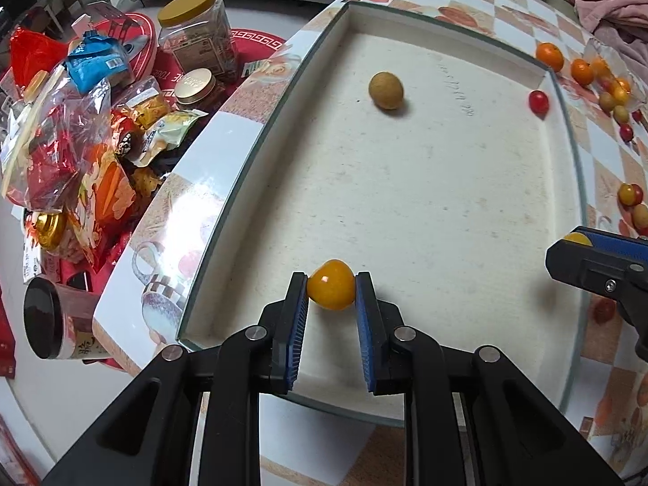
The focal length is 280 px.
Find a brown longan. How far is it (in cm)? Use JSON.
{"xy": [386, 90], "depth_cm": 17.0}
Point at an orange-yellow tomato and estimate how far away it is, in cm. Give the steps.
Location: (332, 291)
Opposite edges: (331, 259), (331, 310)
Apparent size = 310 - 259 = 51 px
True size ≈ 2.2 cm
Depth = focal length × true size / apparent size = 280 × 2.2 / 51 = 12.1 cm
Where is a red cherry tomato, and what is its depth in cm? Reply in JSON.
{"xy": [538, 101], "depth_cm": 18.3}
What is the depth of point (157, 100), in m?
0.361
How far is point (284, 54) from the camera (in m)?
0.223
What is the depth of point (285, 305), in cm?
9.5
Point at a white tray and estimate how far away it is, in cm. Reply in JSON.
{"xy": [419, 181], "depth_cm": 16.5}
